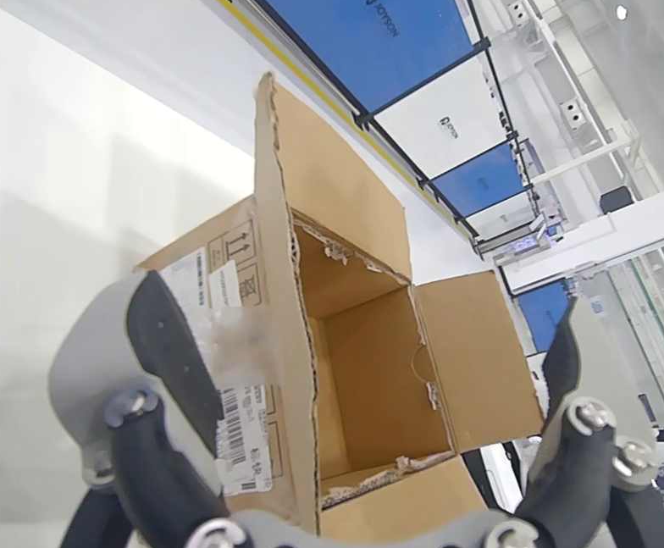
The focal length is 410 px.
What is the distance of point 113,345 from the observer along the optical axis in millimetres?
86

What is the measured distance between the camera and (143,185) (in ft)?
1.462

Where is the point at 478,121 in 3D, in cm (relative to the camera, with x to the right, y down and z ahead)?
(125.4, -131.4, 339.3)

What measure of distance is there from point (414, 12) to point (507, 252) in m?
3.553

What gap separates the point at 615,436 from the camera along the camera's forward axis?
7.2cm

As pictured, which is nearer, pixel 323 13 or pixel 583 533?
pixel 583 533

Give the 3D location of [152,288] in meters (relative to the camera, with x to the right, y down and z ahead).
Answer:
(-0.045, 0.004, 0.105)

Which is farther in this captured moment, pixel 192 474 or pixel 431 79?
pixel 431 79

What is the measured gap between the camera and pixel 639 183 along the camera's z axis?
504.2 cm

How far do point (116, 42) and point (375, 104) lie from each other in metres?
2.058

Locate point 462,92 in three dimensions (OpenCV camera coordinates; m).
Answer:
(1.021, -1.422, 3.096)

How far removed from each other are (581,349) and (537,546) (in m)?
0.051

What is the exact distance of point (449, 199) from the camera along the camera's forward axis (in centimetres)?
439.4

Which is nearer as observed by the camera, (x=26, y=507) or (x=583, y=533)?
(x=583, y=533)

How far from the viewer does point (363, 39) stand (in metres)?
2.592

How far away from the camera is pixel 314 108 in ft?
8.677

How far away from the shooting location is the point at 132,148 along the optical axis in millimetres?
452

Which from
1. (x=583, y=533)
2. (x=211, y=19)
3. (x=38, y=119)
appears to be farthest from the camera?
(x=211, y=19)

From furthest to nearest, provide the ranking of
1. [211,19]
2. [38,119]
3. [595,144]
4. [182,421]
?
1. [595,144]
2. [211,19]
3. [38,119]
4. [182,421]

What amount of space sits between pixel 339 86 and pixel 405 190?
3.667ft

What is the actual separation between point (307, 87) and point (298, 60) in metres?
0.210

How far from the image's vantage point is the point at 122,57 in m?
1.420

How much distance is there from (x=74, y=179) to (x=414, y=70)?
2.953 metres
